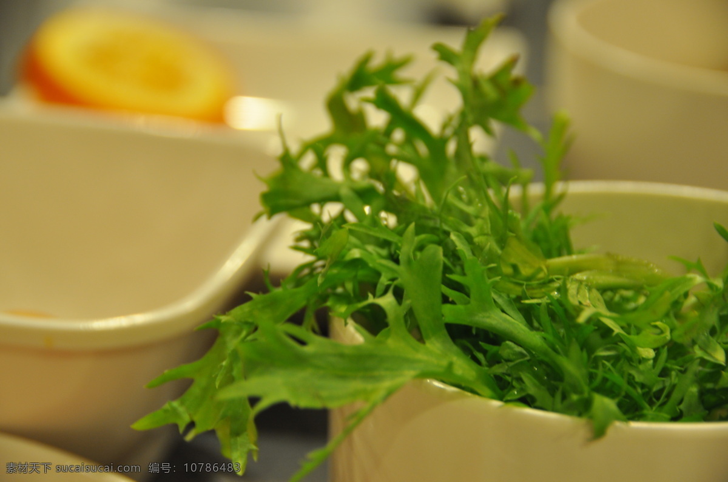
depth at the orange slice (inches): 15
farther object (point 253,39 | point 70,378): point 253,39
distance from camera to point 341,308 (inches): 8
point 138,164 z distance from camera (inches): 12
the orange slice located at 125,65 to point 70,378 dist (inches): 6
